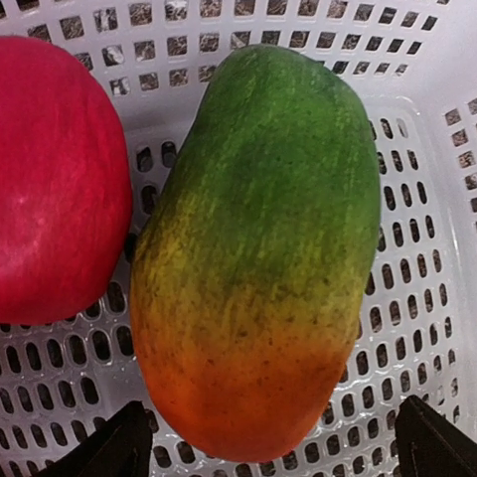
Which way and how far, horizontally and vertically, to line the fingers up with the basket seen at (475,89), in centimeters?
8.6 right, 9.8 up
In this wrist-cam shot, is the red fruit right of the fingers? Reply YES or NO.
NO
How far past the fingertips, in the pointing direction, is the basket, in centimeters? Leave out the unit.
7.0
What distance separates the red fruit from the camera, in centimeters? Leave out the unit.
5.0
